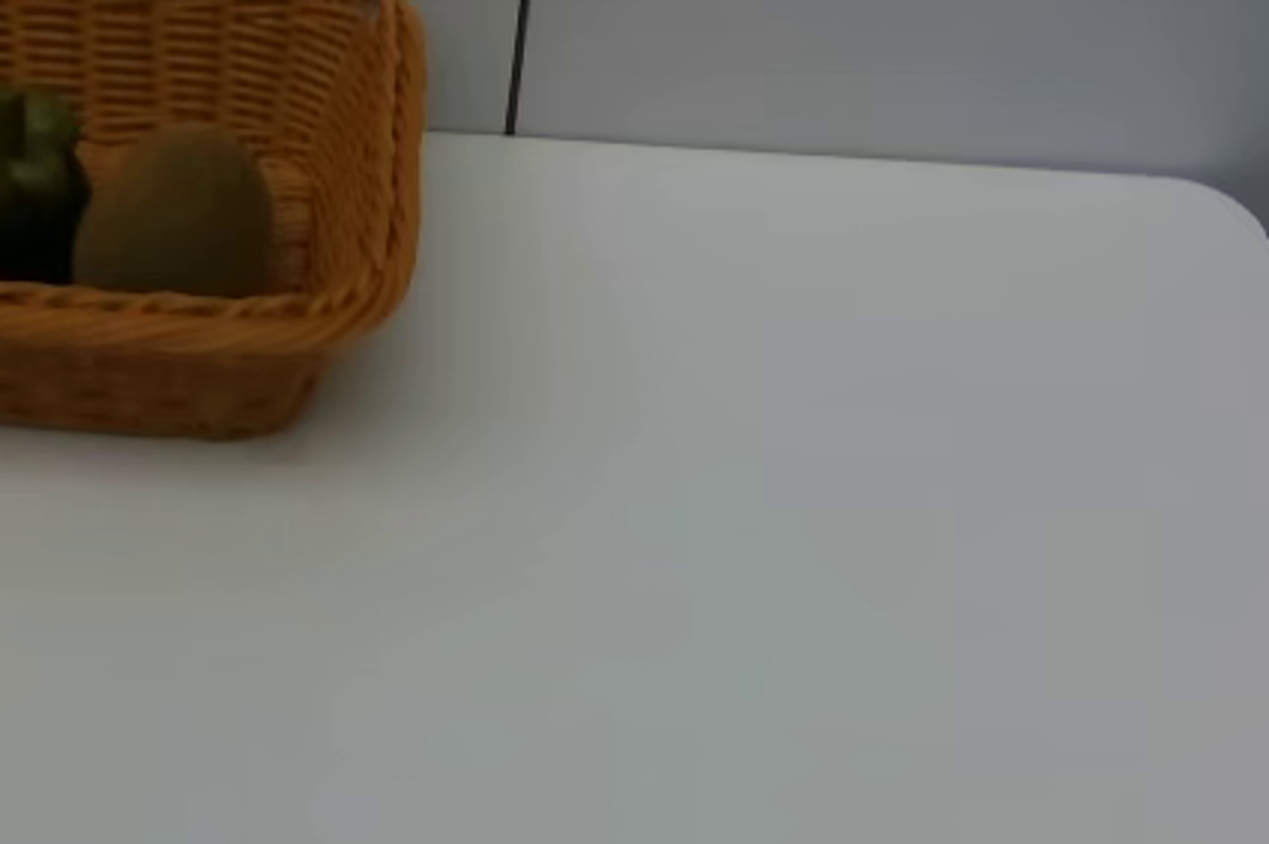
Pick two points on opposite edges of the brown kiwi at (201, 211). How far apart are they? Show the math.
Physical size ≈ 5.9 cm
Opposite edges: (88, 211), (273, 211)
Apparent size = 273 − 88 = 185 px
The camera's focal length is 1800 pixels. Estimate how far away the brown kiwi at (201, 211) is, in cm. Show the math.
Depth = focal length × physical size / apparent size = 1800 × 5.9 / 185 = 57.4 cm
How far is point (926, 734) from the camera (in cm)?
51.9
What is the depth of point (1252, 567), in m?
0.574
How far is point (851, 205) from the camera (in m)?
0.708
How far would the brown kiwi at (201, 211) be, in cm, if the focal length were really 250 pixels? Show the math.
Depth = focal length × physical size / apparent size = 250 × 5.9 / 185 = 8.0 cm
